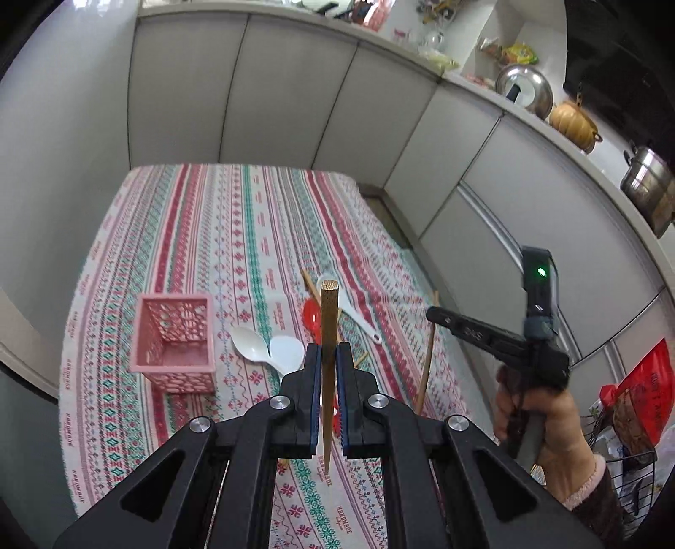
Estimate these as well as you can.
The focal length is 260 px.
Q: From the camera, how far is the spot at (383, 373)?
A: 35.9 cm
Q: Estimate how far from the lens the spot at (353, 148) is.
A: 103.8 cm
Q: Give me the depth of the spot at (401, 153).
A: 111.4 cm
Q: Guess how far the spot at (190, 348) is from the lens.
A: 28.1 cm
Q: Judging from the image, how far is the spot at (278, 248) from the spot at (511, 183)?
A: 74.2 cm
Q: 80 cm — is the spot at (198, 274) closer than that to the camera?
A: yep
